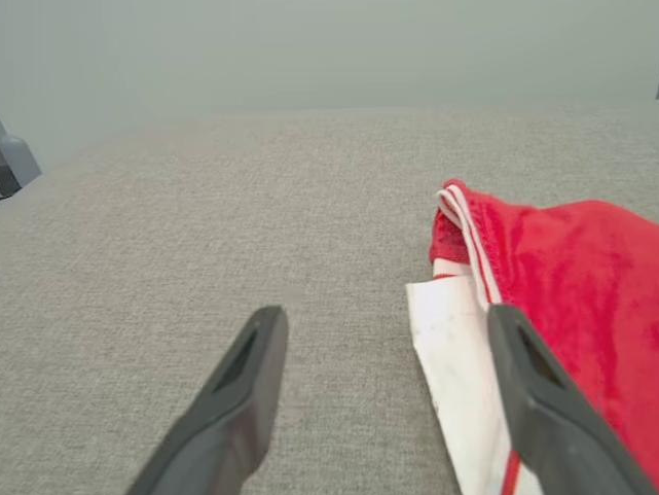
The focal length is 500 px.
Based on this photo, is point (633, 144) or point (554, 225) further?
point (633, 144)

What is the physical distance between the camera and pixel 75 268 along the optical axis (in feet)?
0.942

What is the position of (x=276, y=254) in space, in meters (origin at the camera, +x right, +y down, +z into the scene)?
(-0.026, 0.004, 0.262)

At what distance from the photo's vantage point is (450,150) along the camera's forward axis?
335 millimetres

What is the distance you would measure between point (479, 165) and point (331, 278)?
136mm

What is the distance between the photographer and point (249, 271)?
25.4 cm

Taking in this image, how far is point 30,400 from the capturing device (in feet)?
0.701

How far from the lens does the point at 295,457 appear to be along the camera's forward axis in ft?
0.558

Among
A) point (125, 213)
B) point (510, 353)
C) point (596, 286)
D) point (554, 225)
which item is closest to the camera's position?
point (510, 353)

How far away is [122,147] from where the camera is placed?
43.6 cm

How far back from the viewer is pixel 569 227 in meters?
0.187

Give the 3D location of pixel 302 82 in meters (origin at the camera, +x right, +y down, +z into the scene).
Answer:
(-0.035, -0.227, 0.723)

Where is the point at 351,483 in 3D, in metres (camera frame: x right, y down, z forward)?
(0.007, 0.077, 0.159)

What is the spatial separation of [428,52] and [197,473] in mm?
682

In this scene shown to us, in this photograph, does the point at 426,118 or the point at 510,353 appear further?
the point at 426,118

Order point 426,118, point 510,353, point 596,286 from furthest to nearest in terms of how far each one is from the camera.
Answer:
point 426,118 > point 596,286 > point 510,353

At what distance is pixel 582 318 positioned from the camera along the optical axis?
0.529 ft

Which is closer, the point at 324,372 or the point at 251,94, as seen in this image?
the point at 324,372

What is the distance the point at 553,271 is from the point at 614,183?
0.429ft

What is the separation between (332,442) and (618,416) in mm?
93

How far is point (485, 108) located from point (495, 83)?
300mm

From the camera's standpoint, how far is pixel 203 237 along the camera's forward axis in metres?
0.287

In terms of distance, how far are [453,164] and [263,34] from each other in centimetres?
47.1
